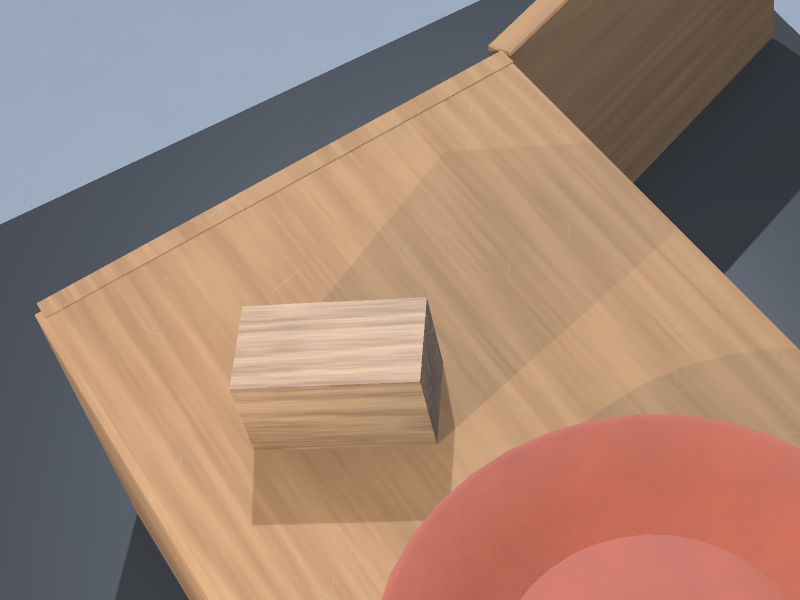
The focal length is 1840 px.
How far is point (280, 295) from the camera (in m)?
0.814
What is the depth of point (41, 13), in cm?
254.0
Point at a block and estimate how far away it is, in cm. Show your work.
Position in the image: (338, 374)
Endpoints: (231, 377), (441, 370)
Size in pixels = √((441 − 231)² + (377 − 370)²) = 210 px
Actual size ≈ 8.8 cm
Depth = focal length × actual size ÷ size in pixels = 1840 × 8.8 ÷ 210 = 77.1 cm
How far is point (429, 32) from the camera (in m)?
1.155
